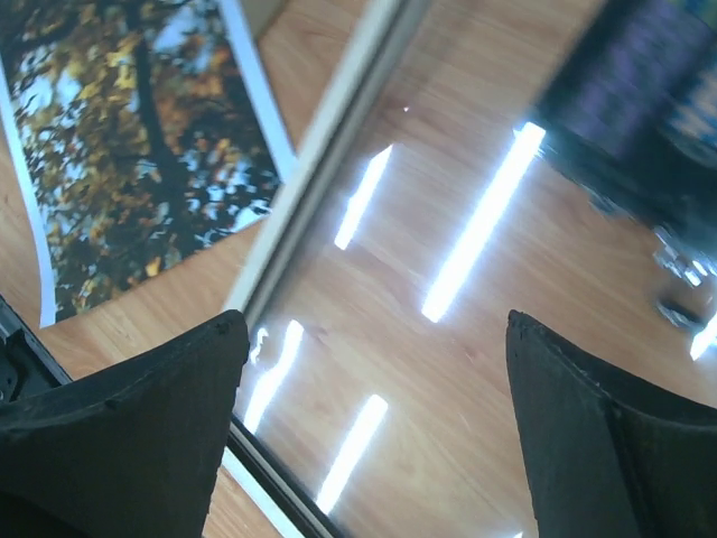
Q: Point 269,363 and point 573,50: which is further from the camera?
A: point 269,363
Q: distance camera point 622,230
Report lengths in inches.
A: 9.9
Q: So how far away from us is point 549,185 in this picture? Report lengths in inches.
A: 10.6
